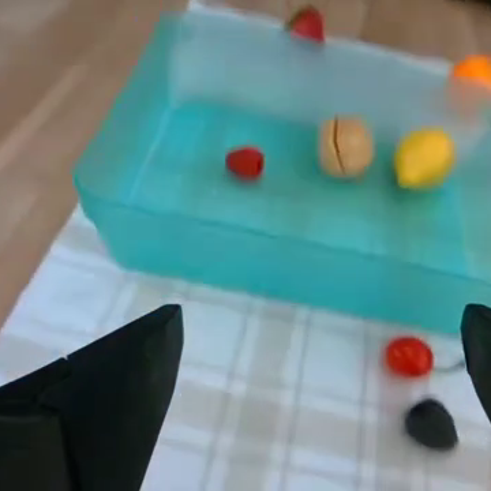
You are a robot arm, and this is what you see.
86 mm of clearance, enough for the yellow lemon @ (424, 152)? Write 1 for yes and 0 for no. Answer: 1
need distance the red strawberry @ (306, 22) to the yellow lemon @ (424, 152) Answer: 185 mm.
